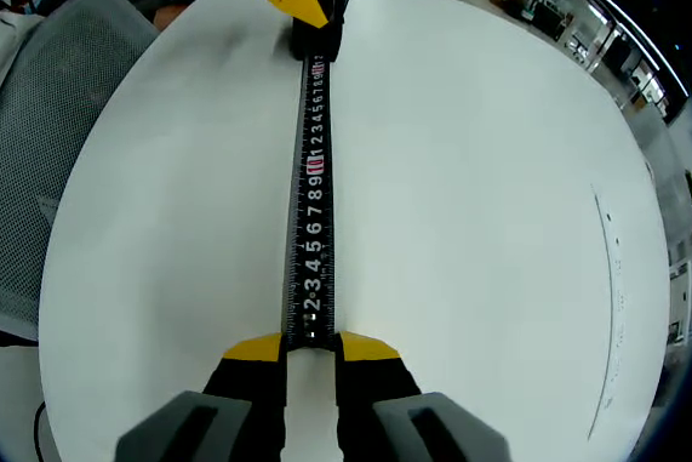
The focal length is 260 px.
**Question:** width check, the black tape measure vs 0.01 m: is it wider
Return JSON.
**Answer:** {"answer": true}

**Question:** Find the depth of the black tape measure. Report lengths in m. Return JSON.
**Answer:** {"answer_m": 0.112}

